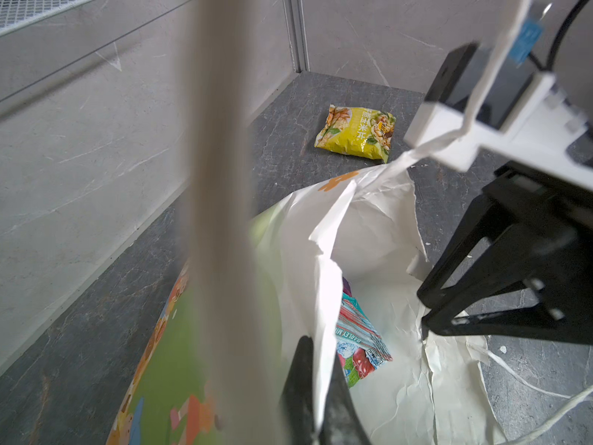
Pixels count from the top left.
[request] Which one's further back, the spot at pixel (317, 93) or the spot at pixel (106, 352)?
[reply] The spot at pixel (317, 93).
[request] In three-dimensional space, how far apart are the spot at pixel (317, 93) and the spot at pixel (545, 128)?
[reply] About 587 mm.
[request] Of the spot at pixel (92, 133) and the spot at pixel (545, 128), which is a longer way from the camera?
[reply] The spot at pixel (92, 133).
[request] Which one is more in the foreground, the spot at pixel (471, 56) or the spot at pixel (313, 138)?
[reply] The spot at pixel (471, 56).
